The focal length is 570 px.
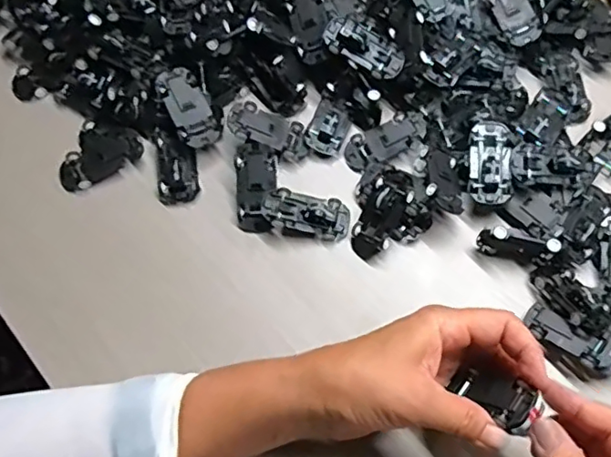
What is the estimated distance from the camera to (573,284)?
376 millimetres

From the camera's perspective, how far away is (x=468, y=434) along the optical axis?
288 mm

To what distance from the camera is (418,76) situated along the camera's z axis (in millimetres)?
453

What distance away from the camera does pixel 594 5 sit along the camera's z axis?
491mm

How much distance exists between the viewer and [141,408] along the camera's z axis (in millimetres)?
318

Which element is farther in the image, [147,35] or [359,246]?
[147,35]

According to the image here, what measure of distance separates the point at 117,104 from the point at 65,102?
5.9cm

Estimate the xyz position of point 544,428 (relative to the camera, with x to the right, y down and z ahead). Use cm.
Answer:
(12.5, 10.4, 27.5)

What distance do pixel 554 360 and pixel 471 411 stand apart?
0.404 feet

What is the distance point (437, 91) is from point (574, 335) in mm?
220

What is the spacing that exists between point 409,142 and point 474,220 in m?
0.080

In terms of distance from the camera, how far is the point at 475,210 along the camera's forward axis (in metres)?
0.428

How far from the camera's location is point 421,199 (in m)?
0.414

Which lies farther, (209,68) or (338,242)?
(209,68)

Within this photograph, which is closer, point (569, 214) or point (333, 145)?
point (569, 214)

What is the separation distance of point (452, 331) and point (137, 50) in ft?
1.136

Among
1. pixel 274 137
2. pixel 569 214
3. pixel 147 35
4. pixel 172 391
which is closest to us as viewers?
pixel 172 391

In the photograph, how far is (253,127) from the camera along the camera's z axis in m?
0.452

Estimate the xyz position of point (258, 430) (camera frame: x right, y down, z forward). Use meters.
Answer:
(-0.025, 0.110, 0.306)

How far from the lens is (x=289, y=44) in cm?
46.9

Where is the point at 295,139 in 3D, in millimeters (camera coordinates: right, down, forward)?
(-5, -69, 459)

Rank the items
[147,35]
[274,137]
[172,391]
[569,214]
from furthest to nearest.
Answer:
[147,35] → [274,137] → [569,214] → [172,391]

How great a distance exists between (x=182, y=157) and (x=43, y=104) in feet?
0.455
